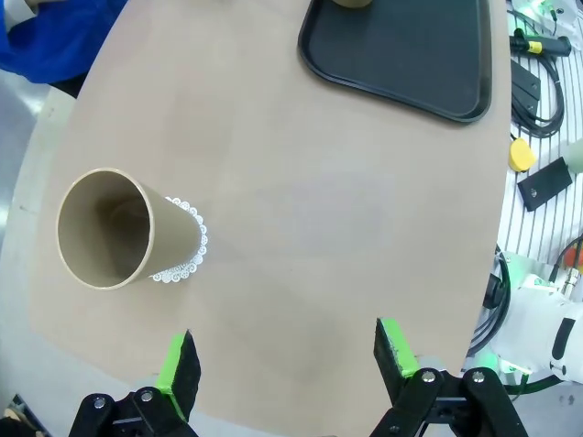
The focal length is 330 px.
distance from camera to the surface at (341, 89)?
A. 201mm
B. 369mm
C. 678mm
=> B. 369mm
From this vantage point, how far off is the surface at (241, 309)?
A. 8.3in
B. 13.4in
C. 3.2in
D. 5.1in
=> B. 13.4in
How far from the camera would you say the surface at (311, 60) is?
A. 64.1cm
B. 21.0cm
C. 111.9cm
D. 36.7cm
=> D. 36.7cm
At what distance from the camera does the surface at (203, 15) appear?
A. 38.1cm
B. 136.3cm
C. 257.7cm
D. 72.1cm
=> A. 38.1cm
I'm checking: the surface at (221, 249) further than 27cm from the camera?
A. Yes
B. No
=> A. Yes
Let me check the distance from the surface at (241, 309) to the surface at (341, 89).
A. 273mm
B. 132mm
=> A. 273mm
